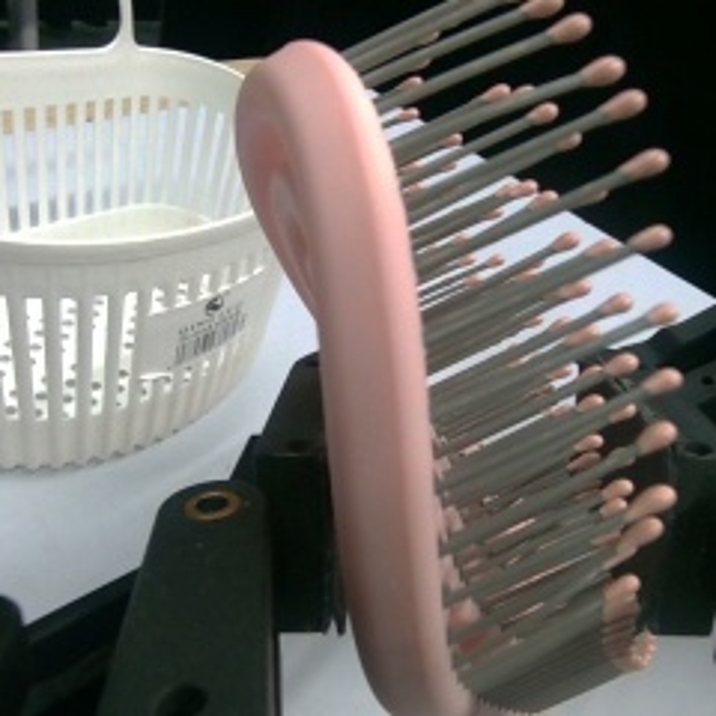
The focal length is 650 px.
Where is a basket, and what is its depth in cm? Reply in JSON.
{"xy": [40, 267], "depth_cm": 16.2}
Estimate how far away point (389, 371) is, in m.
0.055
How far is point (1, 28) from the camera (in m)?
1.747
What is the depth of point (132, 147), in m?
0.277
